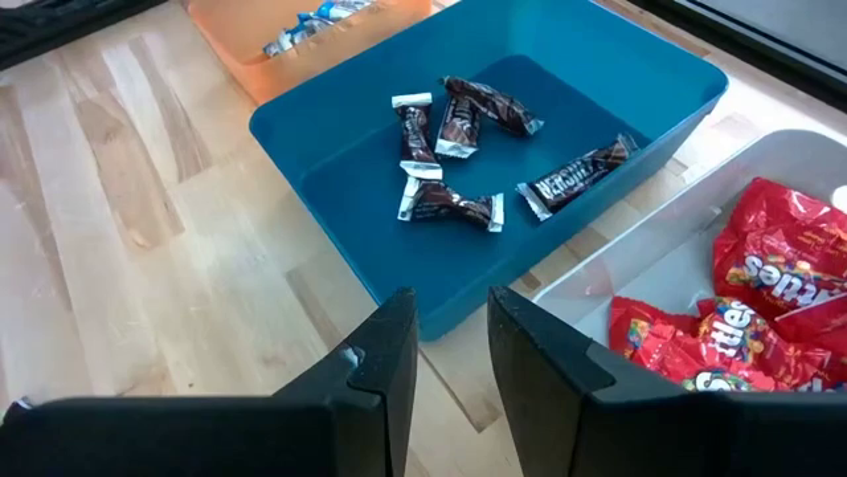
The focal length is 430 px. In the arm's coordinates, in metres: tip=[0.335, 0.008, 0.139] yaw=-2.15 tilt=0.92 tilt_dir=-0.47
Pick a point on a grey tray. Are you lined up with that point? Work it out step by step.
Grey tray: at (596, 284)
Where the gripper would land if lowered vertically: (478, 414)
Gap right in the picture ≈ 0.065 m
Gap up in the picture ≈ 0.054 m
Picture right, in the arm's axes = (cos(yaw), sin(yaw)) = (cos(-2.15), sin(-2.15)) = (-0.547, -0.837)
Picture up, in the arm's axes = (-sin(yaw), cos(yaw)) = (0.837, -0.547)
Move = gap right × picture right + gap up × picture up = 0.065 × (-0.547, -0.837) + 0.054 × (0.837, -0.547) = (0.010, -0.084) m
New position = tip + move = (0.335, 0.008) + (0.010, -0.084) = (0.345, -0.076) m
Distance to move = √(0.010² + (-0.084)²) = 0.085 m
Lined up (within 0.02 m)? 0.085 ≥ 0.02, so no
